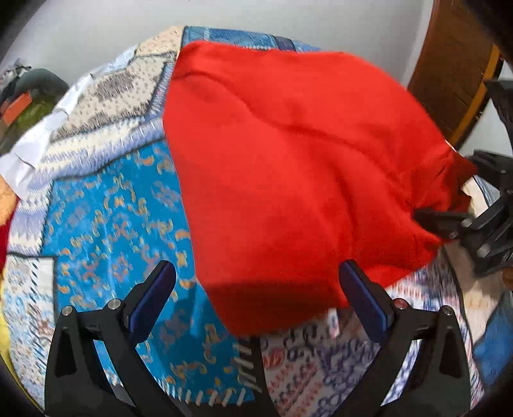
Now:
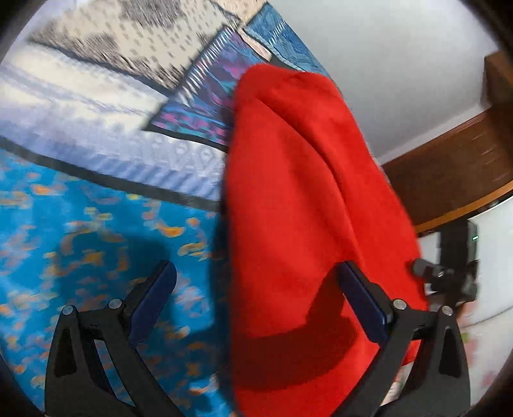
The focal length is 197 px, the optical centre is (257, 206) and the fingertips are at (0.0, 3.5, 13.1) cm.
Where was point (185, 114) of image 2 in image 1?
[155, 118]
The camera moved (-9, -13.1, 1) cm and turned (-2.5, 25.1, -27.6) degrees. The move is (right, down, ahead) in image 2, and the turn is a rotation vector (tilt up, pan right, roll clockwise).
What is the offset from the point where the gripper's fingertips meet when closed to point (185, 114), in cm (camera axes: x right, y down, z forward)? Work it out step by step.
In image 1: (155, 118)
Lens distortion: too large to triangulate
Depth ≈ 14.3 cm
Right of the camera ≈ -6.0 cm
Down from the camera ≈ -7.7 cm
From the fingertips = (right, down, depth) − fingertips = (-6.0, -7.7, 14.3) − (0.0, 3.5, 13.1) = (-6.0, -11.2, 1.2) cm
Between the fingers? no
